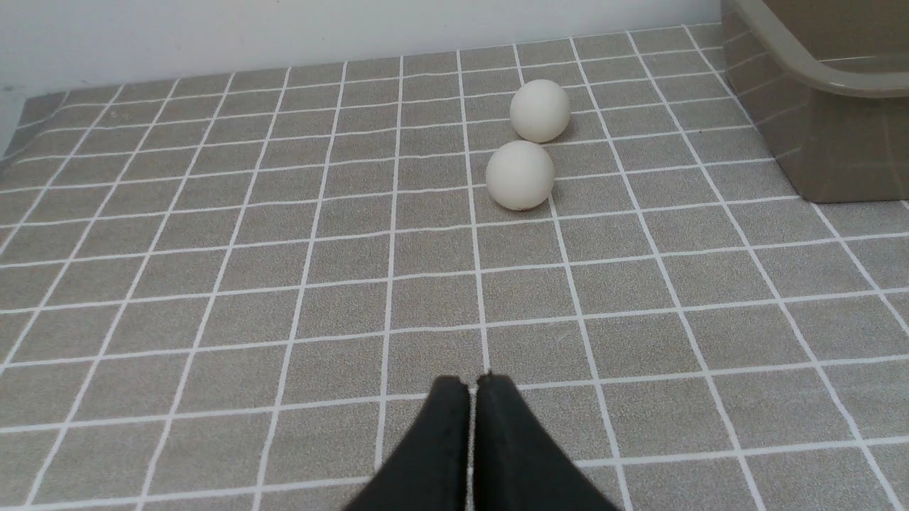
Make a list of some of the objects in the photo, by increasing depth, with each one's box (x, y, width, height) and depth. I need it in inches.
- brown plastic bin: [722, 0, 187, 202], 11.3 in
- white ball: [486, 141, 69, 70], 14.3 in
- white ball: [510, 79, 61, 64], 16.5 in

